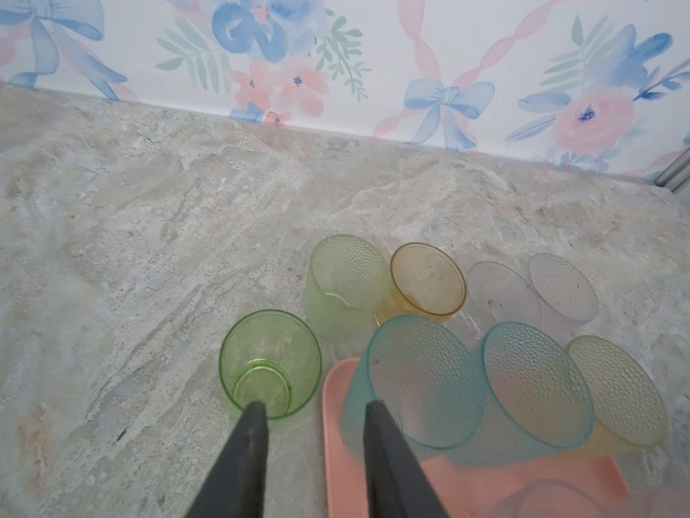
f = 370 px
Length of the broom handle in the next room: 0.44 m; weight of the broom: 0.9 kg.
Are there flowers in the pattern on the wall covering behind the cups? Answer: Yes, the pattern includes flowers.
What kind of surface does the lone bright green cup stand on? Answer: A grey-beige, marble-patterned surface
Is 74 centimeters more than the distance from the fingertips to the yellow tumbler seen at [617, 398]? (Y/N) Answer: Y.
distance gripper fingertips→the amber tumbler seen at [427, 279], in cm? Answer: The gap is 30.1 centimeters.
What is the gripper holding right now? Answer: Nothing
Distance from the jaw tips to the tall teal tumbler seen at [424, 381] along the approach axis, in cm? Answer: Estimated 10.5 centimeters.
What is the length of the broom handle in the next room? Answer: 0.44 m
